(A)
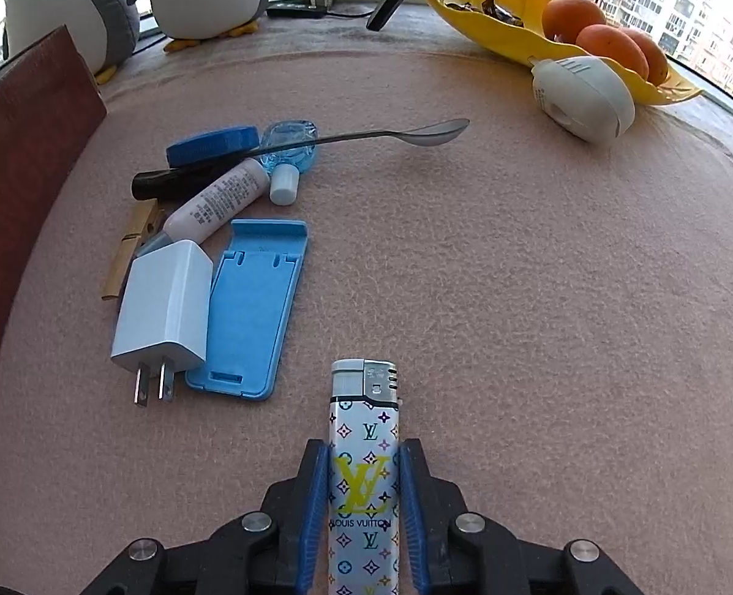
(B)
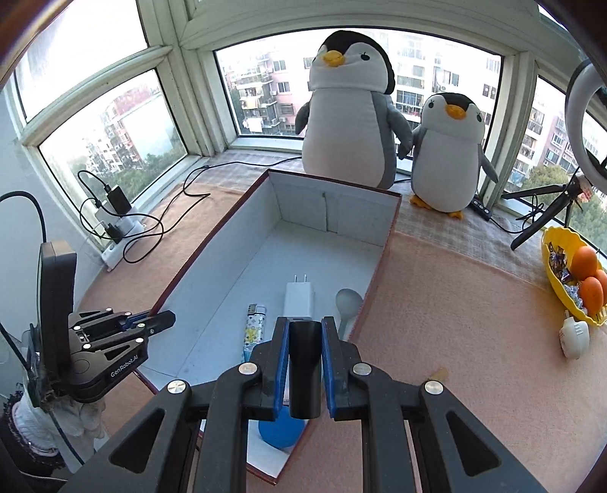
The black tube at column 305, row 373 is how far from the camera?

10.3 cm

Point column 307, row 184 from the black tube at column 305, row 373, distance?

25.7 cm

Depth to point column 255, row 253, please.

35.4 cm

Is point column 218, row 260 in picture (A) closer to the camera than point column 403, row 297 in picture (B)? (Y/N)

Y

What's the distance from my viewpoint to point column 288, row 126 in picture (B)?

52.6 cm

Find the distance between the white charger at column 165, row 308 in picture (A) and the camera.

12.1 cm

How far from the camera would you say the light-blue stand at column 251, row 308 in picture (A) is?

14.6 cm

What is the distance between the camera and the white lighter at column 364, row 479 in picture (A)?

10.7 cm

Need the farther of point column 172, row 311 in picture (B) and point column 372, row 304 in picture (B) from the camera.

point column 372, row 304 in picture (B)

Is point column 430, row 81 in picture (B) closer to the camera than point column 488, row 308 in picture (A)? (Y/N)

N

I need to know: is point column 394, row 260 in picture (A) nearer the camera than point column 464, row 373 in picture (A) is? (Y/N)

N

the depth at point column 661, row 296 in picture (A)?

16.0 cm

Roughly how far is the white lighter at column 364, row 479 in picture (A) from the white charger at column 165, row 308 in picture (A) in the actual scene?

9.0 cm

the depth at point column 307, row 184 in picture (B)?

30.4 cm

